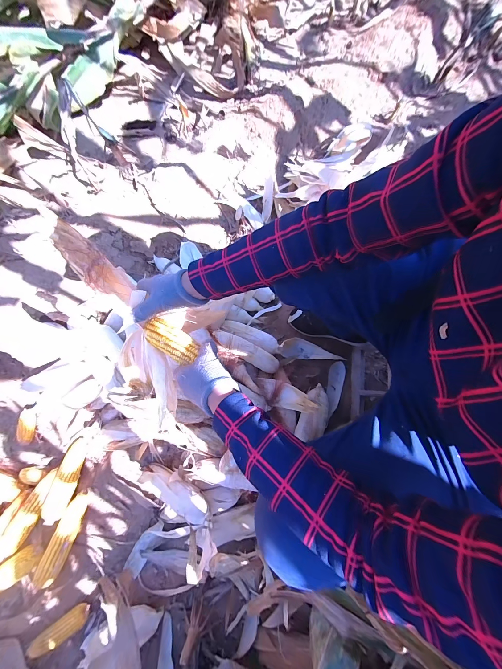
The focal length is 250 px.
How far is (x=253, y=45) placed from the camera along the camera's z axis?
1.021m

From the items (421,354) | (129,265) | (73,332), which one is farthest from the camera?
(129,265)

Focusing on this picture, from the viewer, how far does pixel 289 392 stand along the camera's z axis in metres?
0.611

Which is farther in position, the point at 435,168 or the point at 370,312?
the point at 370,312

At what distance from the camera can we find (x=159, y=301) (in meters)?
0.372

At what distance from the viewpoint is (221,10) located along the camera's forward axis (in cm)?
109.5

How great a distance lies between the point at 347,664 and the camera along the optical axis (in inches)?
15.58

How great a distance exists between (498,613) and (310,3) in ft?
6.386

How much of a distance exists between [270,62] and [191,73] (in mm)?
354

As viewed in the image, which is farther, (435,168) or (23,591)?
(23,591)

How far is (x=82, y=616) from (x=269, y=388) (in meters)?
0.689

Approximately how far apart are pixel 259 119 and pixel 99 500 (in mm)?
1275

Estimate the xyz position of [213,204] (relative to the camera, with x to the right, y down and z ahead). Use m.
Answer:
(-0.124, -0.429, 0.818)

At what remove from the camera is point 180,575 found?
59.6cm

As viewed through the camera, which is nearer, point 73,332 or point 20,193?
point 73,332

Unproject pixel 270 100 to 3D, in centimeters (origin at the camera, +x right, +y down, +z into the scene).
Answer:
(6.7, -80.2, 85.0)

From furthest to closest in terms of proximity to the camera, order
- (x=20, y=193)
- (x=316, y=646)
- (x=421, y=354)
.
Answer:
(x=20, y=193)
(x=316, y=646)
(x=421, y=354)

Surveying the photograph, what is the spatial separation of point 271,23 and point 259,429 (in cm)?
163.3

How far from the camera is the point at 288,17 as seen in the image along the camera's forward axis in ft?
3.670

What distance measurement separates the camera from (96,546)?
62.7cm

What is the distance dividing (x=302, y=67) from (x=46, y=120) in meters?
1.003

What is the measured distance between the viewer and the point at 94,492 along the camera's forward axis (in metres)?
0.656

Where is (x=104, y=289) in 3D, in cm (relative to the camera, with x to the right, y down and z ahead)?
(-20.4, -6.3, 34.6)
